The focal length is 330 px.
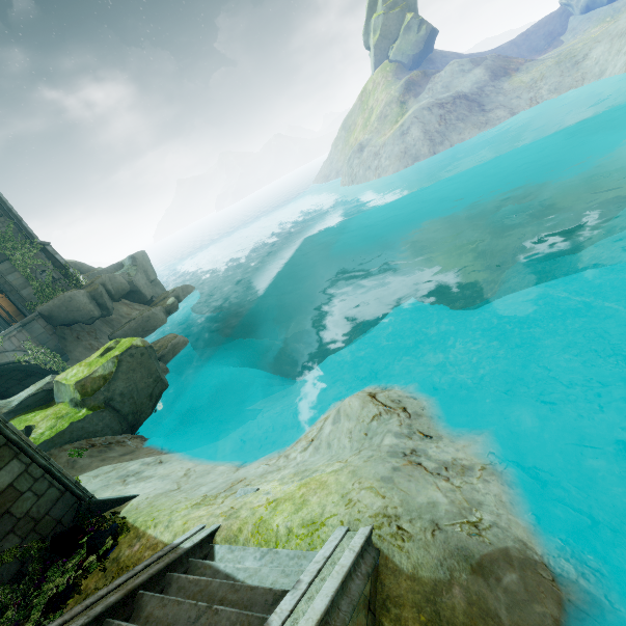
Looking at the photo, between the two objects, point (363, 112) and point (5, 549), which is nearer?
point (5, 549)

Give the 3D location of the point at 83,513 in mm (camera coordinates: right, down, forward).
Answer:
(-4643, 4048, 6599)

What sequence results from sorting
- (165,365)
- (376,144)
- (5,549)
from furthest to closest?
(376,144) → (165,365) → (5,549)

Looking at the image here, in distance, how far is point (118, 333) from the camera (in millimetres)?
23391

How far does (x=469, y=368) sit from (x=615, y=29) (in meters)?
38.7

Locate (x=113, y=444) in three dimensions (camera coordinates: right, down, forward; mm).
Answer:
(-6609, 4363, 10842)

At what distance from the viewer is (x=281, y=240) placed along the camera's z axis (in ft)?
210

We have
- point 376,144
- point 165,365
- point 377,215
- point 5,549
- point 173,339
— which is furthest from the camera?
point 376,144

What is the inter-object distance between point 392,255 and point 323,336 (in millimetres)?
9964

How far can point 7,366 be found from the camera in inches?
677

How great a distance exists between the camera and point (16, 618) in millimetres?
5141

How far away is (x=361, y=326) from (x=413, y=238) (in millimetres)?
14516

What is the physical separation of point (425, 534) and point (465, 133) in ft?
125

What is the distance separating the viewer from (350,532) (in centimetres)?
431

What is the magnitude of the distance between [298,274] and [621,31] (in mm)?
35855

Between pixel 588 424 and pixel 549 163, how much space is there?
26.9 m

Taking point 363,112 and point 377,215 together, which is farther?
point 363,112

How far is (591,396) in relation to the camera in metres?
6.34

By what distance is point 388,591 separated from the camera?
3.69 meters

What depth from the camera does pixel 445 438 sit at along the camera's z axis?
642 cm

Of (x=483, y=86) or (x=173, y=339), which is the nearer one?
(x=173, y=339)

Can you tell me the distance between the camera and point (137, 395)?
1207 centimetres

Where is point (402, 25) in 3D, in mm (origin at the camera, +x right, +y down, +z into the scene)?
(14186, -45890, 53519)
